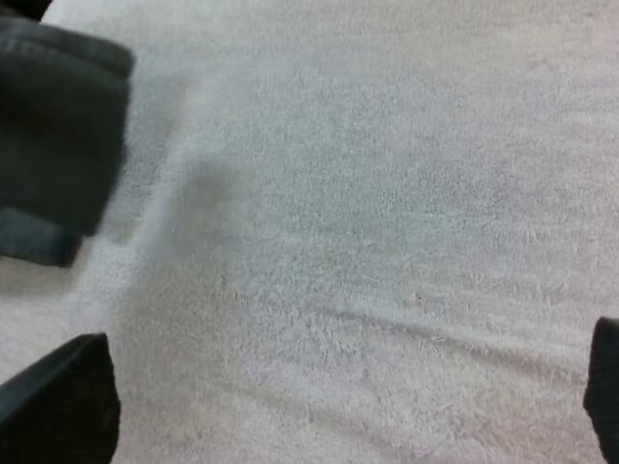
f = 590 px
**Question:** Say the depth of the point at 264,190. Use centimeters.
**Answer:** 48.8 cm or so.

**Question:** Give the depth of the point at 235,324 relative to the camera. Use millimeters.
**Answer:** The camera is 448 mm from the point at 235,324.

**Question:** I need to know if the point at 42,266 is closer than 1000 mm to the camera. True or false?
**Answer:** True.

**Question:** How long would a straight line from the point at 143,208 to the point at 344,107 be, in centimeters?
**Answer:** Roughly 20.3 cm.

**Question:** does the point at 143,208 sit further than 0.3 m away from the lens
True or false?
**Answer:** True.

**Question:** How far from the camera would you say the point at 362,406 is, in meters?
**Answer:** The depth is 0.384 m.

